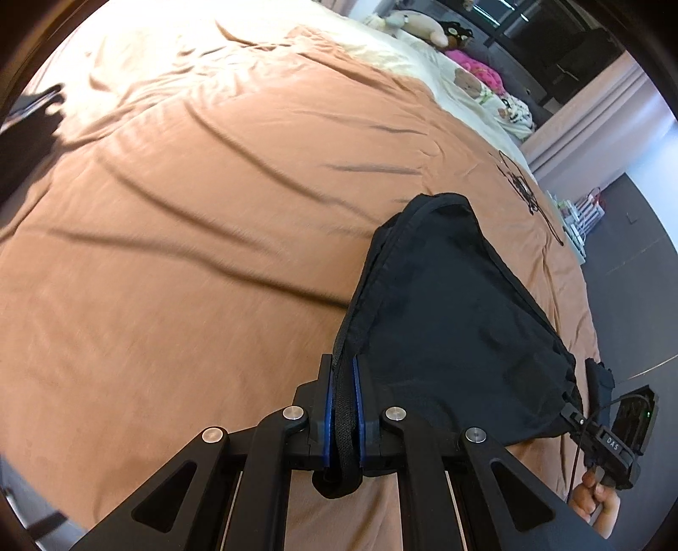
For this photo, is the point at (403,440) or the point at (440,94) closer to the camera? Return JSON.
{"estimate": "point at (403,440)"}
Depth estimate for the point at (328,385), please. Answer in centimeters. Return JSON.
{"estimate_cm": 8.9}
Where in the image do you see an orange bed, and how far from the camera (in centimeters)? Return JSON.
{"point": [190, 212], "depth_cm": 17.3}
